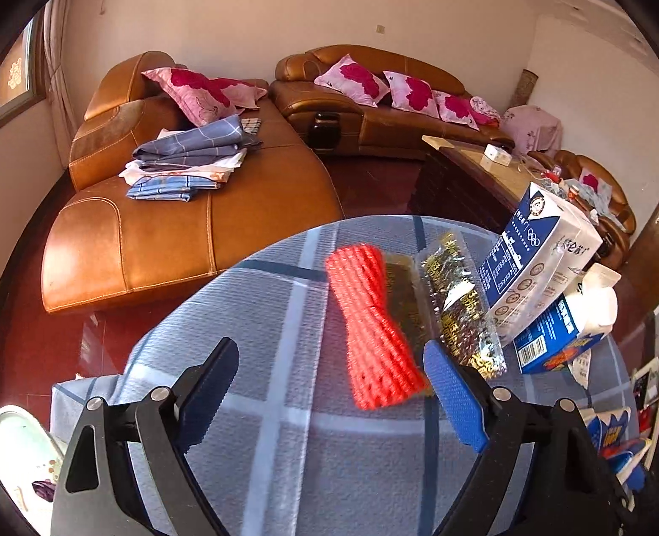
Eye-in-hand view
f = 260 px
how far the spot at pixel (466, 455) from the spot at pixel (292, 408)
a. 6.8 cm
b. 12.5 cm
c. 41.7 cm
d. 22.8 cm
b.
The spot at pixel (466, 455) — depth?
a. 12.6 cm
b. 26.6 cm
a.
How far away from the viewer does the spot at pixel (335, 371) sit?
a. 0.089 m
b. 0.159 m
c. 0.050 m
b.
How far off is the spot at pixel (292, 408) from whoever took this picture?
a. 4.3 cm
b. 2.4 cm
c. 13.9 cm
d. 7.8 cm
c.
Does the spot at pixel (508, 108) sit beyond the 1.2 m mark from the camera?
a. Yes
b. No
a.
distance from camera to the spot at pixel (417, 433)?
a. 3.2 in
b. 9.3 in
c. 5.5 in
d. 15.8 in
c.
